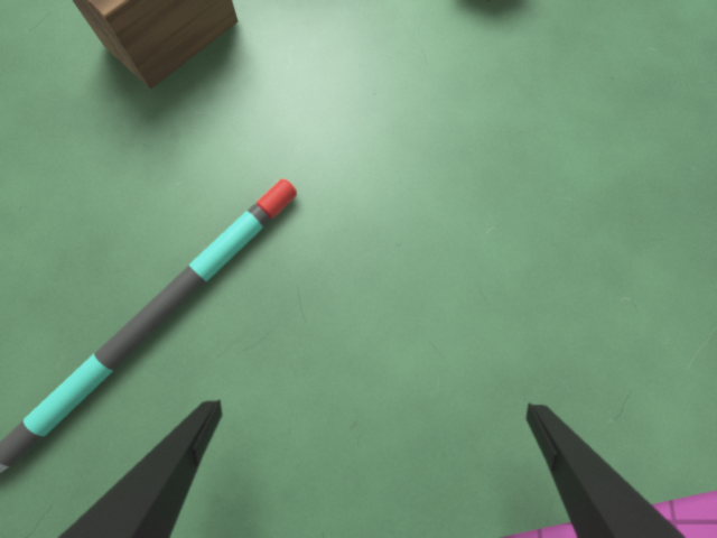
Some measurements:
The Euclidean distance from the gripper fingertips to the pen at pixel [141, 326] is eight centimetres.
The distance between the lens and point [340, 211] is seventeen centimetres.
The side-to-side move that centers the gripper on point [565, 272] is seven centimetres to the right.
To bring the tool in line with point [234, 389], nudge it left.
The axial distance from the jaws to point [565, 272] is five centimetres.
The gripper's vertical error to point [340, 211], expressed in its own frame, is four centimetres up.
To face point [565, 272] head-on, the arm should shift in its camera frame up.
